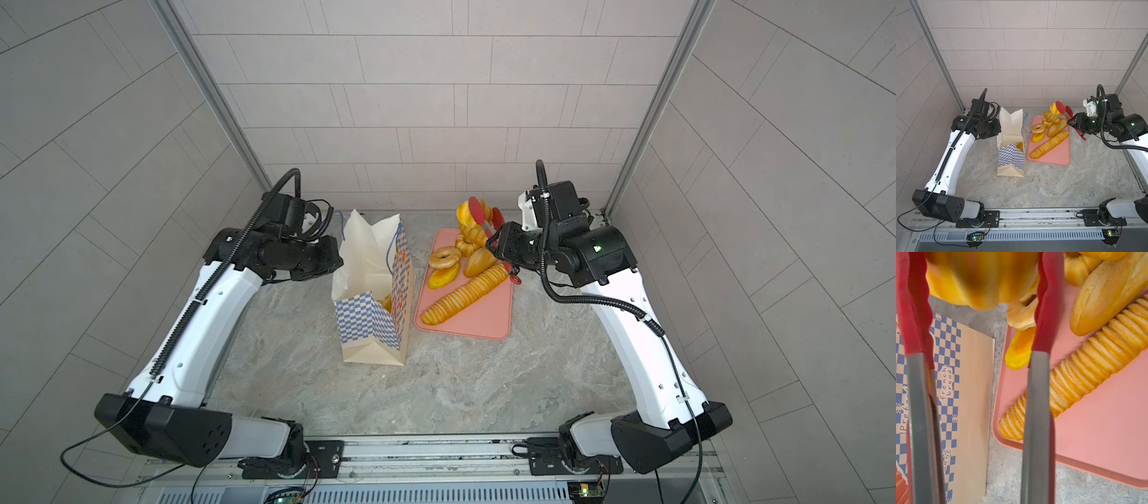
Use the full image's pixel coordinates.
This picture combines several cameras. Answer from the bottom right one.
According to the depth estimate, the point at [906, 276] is 9.1 centimetres from the camera.
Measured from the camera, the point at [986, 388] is 49.8 centimetres away.
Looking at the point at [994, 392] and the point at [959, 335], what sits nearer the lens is the point at [959, 335].
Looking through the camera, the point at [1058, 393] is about 42.3 centimetres away.
